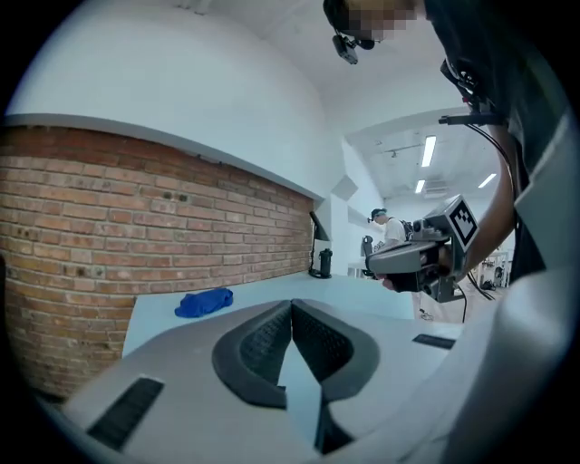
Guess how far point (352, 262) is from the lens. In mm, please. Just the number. 1780
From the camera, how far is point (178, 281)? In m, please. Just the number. 0.492
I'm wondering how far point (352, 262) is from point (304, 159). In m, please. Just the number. 1.481
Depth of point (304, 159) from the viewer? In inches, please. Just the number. 39.1
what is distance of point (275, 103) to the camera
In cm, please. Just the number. 78.1
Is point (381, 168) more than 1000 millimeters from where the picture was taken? yes
